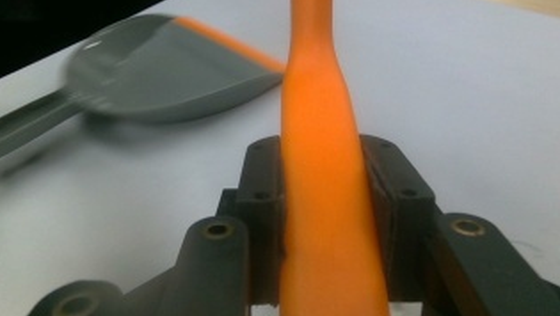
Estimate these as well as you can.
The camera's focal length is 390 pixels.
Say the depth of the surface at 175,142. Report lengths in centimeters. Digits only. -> 28.7
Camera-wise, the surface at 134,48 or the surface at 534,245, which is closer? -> surface at 534,245
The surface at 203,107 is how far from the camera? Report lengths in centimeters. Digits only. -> 28.9
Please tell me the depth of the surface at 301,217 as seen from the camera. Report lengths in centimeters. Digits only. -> 8.3
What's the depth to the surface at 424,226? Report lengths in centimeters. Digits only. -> 7.5
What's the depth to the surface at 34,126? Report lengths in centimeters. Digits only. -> 27.2
